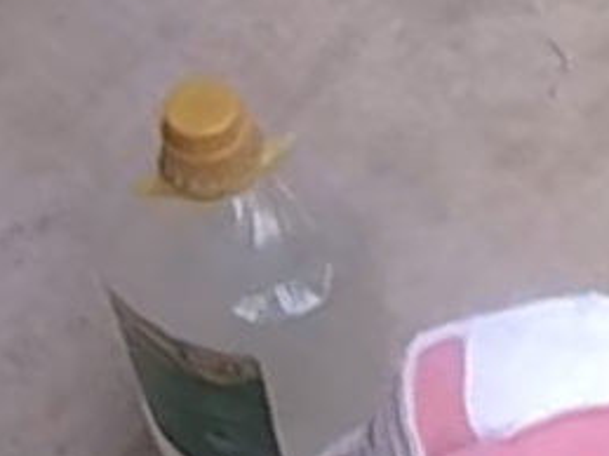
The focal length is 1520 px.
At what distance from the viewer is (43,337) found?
1.125 m

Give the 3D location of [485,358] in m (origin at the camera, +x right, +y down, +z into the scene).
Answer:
(0.076, 0.055, 0.640)

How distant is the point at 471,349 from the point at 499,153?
1.898ft

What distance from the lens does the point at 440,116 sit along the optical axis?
1.223m

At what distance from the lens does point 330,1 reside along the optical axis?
1319 mm

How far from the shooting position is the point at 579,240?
1142 mm

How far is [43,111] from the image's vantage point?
1267 mm

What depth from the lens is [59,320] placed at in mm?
1129

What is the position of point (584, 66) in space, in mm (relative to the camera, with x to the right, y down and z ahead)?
(229, -132, 1239)

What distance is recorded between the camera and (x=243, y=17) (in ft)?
4.299

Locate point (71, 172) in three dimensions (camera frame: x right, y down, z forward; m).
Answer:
(-0.186, -0.044, 1.216)

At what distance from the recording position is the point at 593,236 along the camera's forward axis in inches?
45.03

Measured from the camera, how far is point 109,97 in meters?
1.265

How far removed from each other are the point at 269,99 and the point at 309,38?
0.266 feet

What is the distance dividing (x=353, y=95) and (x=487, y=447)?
63.9 cm
